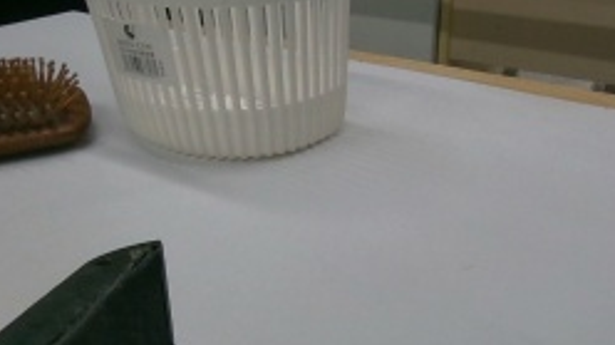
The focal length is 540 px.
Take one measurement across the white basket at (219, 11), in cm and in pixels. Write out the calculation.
Actual size: about 13.4 cm
Edges: (102, 45), (348, 45)
Size in pixels = 348 - 102 = 246 px
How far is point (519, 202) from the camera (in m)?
0.264
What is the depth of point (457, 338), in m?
0.187
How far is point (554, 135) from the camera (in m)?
0.334
